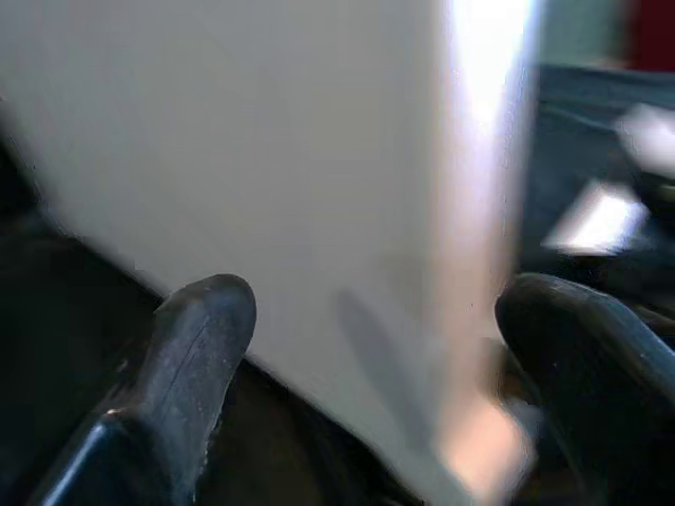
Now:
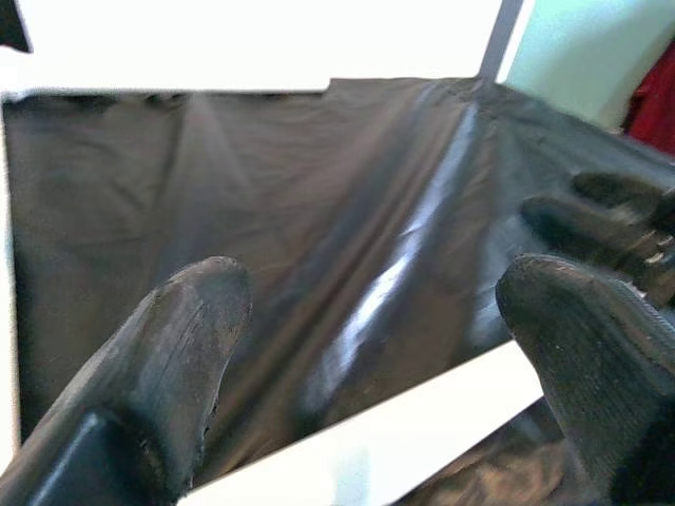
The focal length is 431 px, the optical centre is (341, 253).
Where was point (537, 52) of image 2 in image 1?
out of view
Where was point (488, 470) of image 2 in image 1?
hidden
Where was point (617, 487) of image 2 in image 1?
on the gripper
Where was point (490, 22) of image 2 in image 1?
out of view
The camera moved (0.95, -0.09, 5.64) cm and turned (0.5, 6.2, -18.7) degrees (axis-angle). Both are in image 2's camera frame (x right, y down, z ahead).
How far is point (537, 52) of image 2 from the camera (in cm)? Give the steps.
In image 1: out of view, so can't triangulate
Depth by eye ≈ 86.1 cm
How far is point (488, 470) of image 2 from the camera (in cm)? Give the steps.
In image 1: hidden, so can't triangulate
Depth by eye ≈ 22.2 cm
